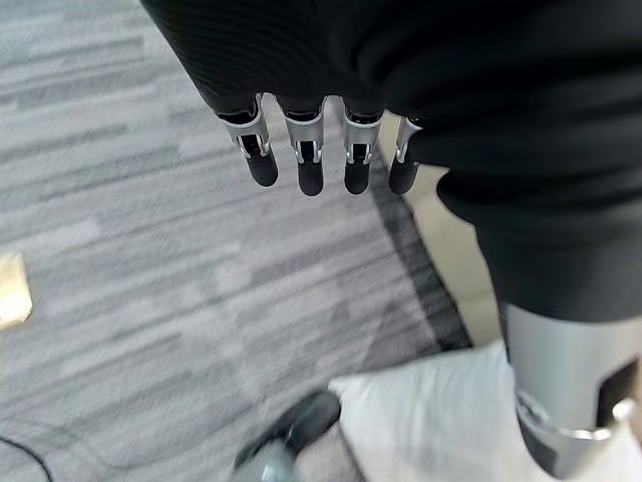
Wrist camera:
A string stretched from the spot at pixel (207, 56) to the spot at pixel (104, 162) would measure 689 millimeters.
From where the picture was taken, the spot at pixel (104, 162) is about 612 millimeters away.
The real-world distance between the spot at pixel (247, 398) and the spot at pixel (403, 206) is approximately 495 millimeters.
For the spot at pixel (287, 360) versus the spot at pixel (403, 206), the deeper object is the spot at pixel (403, 206).
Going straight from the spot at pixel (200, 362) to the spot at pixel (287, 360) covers 152 millimeters.
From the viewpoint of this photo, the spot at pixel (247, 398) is 553 millimeters away.
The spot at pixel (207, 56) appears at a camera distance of 73 millimeters.
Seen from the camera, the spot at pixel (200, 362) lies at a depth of 555 millimeters.
